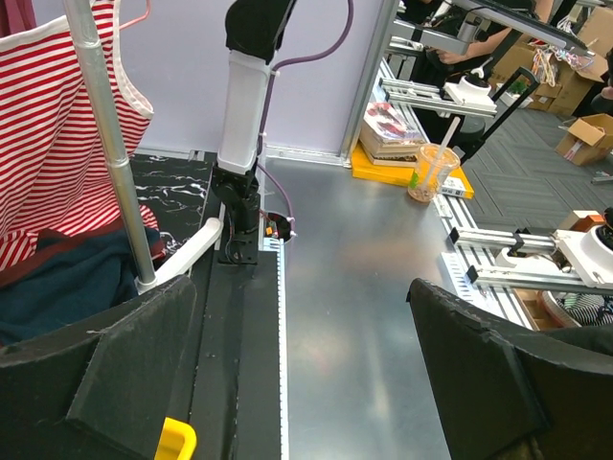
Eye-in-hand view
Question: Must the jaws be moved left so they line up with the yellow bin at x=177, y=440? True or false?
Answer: true

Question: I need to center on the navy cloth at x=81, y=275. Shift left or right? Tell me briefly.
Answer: Left, no doubt.

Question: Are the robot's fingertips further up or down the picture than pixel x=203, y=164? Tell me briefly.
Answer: The robot's fingertips are further down in the picture.

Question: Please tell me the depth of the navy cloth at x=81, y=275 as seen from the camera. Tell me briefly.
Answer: Estimated at 17.8 inches.

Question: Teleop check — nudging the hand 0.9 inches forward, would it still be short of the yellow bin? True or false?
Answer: false

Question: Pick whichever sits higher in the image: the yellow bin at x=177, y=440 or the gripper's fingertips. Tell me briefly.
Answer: The gripper's fingertips are higher in the image.

